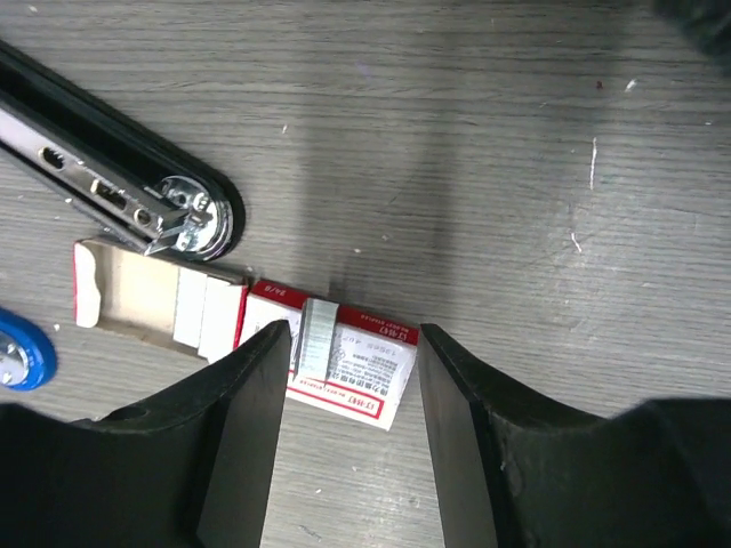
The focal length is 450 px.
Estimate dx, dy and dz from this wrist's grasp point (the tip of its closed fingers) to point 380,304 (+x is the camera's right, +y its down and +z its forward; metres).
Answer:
(0.011, -0.008, 0.026)

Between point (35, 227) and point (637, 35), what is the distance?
0.776 feet

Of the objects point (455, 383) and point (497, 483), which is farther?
point (455, 383)

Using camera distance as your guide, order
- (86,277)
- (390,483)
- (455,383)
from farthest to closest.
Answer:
(390,483) > (86,277) > (455,383)

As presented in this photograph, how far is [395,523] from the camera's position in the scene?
209mm

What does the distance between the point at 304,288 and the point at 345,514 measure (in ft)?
0.38

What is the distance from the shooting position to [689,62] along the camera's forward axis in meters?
0.13

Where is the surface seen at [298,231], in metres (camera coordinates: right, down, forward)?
(-0.023, -0.018, 0.172)

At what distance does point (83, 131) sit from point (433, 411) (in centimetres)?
15.3

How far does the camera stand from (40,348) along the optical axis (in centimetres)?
20.6

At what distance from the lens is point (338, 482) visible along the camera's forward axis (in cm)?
20.7

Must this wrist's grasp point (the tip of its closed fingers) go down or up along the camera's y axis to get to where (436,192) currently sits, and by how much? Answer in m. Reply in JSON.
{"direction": "up", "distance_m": 0.048}

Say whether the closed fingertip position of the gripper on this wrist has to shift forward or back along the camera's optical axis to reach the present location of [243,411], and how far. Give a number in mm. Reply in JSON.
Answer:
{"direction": "back", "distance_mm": 59}

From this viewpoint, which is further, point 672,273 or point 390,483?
point 390,483

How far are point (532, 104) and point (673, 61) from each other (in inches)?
1.61

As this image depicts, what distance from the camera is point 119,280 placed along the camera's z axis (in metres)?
0.19

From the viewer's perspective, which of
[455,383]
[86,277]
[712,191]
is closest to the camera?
[455,383]

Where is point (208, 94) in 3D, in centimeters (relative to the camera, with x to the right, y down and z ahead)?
(-5.5, -6.7, 16.1)

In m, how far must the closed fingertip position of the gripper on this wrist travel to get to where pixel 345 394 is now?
0.04

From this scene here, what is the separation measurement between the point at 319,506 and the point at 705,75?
0.23 meters

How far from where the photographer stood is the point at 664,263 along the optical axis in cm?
15.2

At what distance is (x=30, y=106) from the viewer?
0.16 metres

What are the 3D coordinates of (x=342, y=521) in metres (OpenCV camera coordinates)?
(-0.008, 0.117, 0.214)

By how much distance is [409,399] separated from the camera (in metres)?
0.19

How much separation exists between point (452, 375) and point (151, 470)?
6.3cm

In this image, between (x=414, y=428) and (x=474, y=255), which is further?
(x=414, y=428)

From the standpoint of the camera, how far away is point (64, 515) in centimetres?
4.2
